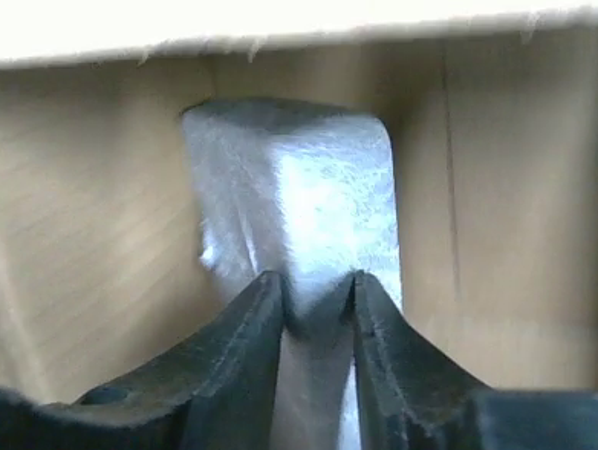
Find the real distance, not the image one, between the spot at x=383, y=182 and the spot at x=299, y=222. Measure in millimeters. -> About 22 mm.
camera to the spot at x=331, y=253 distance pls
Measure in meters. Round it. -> I'd say 0.14 m.
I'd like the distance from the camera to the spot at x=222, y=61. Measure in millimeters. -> I'd say 210 mm.
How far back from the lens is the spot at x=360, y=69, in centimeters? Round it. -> I'd say 20 cm.
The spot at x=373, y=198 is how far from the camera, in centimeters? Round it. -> Roughly 14 cm from the viewpoint.
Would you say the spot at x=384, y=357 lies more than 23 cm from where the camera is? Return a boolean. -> False
